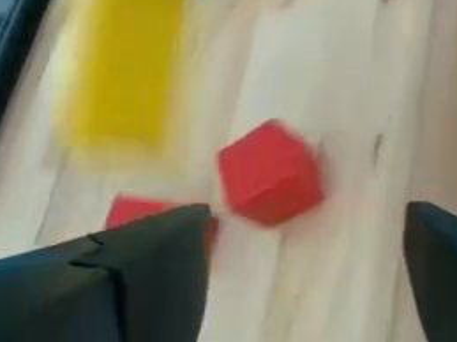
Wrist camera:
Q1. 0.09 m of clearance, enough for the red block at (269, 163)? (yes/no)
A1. yes

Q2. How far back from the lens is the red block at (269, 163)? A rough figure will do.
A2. The camera is 9 in from the red block at (269, 163).

